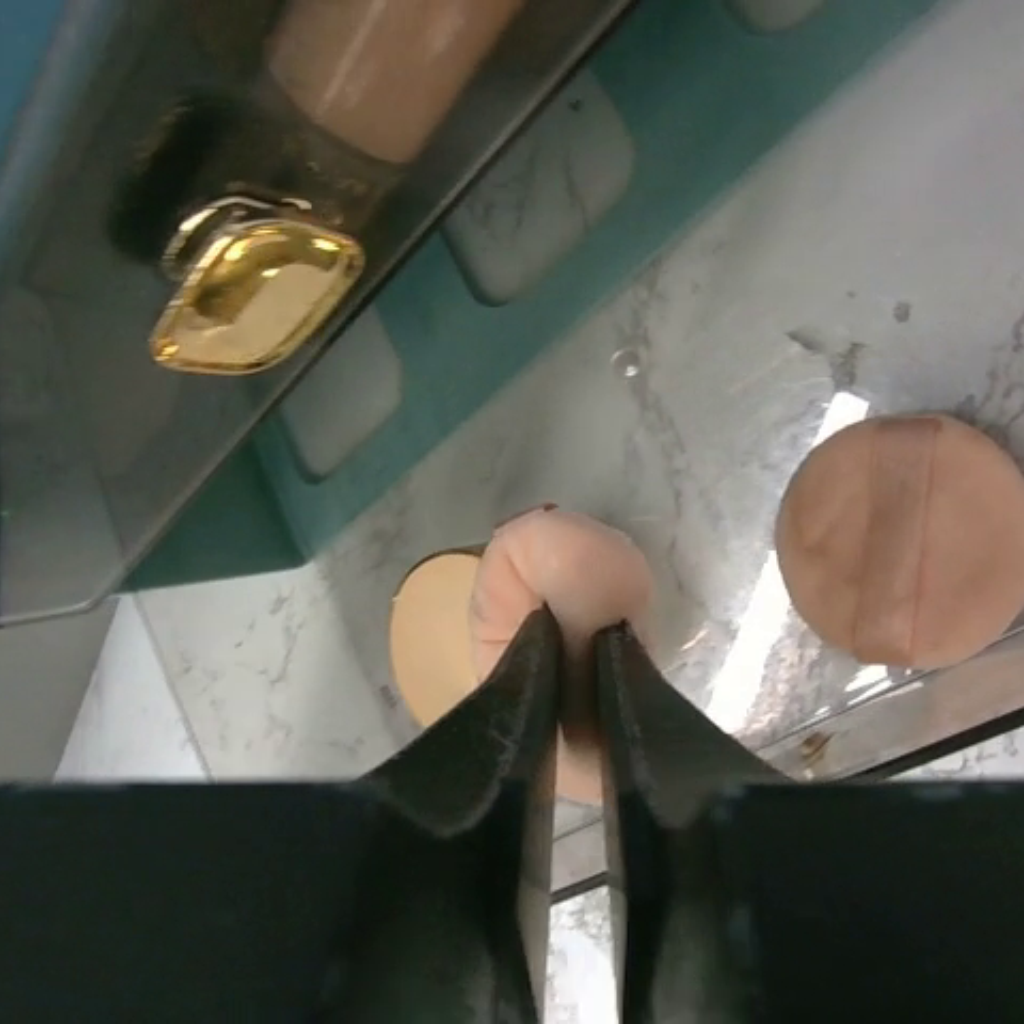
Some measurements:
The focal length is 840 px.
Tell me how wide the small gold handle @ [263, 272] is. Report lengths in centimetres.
2.6 cm.

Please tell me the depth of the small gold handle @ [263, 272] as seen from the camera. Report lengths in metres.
0.135 m.

